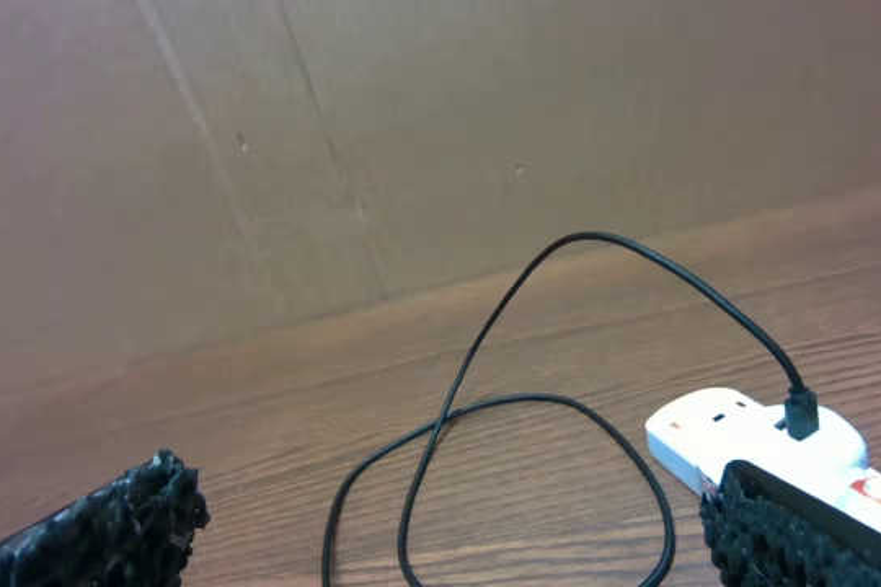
distance from fingertips to the connector: 198 millimeters
